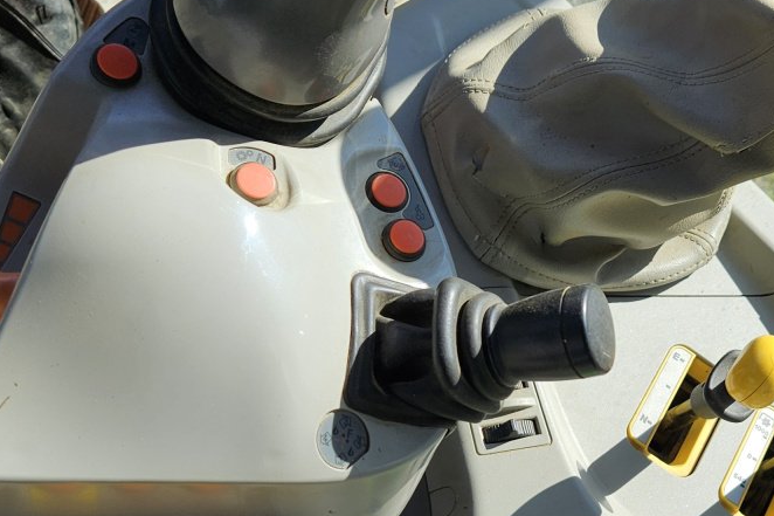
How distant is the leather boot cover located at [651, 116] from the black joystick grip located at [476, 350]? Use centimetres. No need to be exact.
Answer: 17
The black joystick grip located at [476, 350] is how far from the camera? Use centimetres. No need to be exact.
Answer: 51
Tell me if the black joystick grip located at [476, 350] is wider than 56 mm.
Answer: no
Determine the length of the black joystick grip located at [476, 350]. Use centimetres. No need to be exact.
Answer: 8
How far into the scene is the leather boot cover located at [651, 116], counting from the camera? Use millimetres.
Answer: 638
